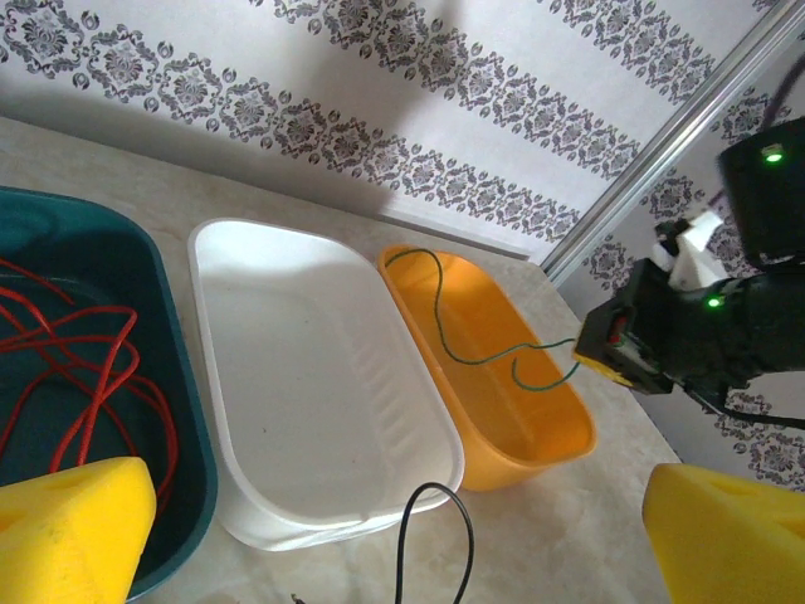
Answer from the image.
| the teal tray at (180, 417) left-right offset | Left by 113 mm |
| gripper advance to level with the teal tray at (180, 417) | 136 mm |
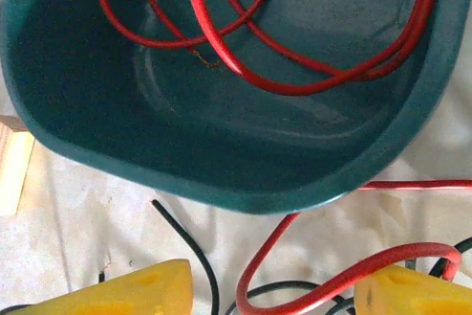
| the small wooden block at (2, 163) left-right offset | Left by 171 mm |
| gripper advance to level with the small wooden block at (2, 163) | 137 mm |
